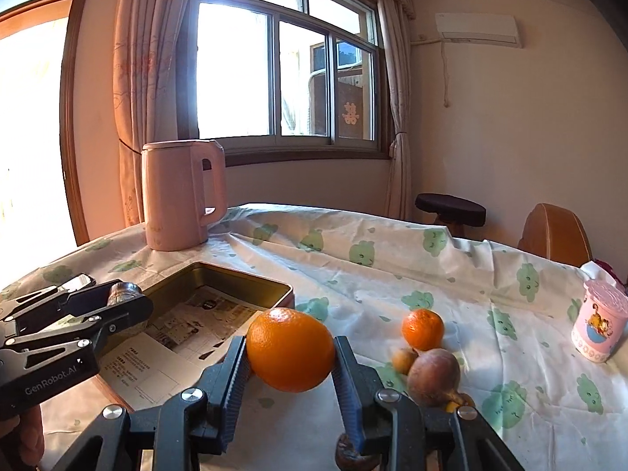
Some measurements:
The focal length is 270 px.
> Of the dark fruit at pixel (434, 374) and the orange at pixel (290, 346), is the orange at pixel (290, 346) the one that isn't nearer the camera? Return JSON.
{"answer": "no"}
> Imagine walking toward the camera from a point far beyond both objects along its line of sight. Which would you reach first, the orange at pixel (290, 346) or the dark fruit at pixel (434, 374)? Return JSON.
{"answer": "the dark fruit"}
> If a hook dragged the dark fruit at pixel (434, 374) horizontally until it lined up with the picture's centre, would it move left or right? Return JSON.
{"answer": "left"}
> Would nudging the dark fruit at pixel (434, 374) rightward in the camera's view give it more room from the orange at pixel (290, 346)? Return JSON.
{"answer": "yes"}
